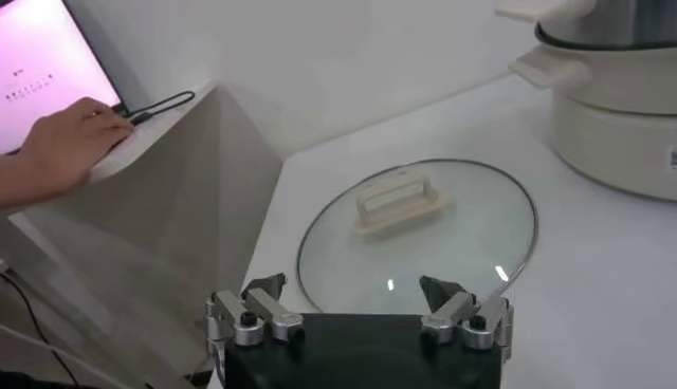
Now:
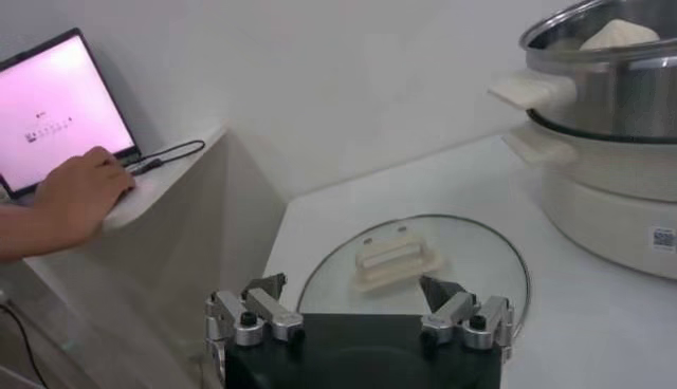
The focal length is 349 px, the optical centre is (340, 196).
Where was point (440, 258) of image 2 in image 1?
[444, 197]
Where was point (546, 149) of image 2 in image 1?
[557, 71]
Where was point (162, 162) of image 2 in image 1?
[151, 114]
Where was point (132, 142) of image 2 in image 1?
[118, 99]
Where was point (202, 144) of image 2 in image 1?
[192, 95]
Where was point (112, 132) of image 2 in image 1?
[97, 90]
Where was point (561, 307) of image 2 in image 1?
[570, 236]
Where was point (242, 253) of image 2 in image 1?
[240, 214]
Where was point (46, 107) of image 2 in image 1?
[23, 65]
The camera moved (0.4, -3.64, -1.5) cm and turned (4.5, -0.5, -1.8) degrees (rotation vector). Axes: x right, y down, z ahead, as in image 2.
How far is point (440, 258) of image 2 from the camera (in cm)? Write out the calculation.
Match in image 1: (444, 197)
Lens distortion: small
Without the rotation = (444, 197) rotated by (-4.5, 0.5, 1.8) degrees = (447, 228)
Disparity in y = 228 − 258 = -30 px
Pixels from centre = 228 − 196 = 32 px
Depth = (focal length × move down − pixels from centre × move ahead) / disparity = (349 × (-3.64) − 32 × (-1.5)) / (-30) = (-1270.36 − (-48)) / (-30) = -1222.36 / (-30) = 40.7 cm
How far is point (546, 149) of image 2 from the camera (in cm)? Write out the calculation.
Match in image 1: (557, 71)
Lens distortion: small
Without the rotation = (557, 71) rotated by (-4.5, 0.5, 1.8) degrees = (559, 107)
Disparity in y = 107 − 149 = -42 px
Pixels from centre = 107 − 196 = -89 px
Depth = (focal length × move down − pixels from centre × move ahead) / disparity = (349 × (-3.64) − (-89) × (-1.5)) / (-42) = (-1270.36 − 133.5) / (-42) = -1403.86 / (-42) = 33.4 cm
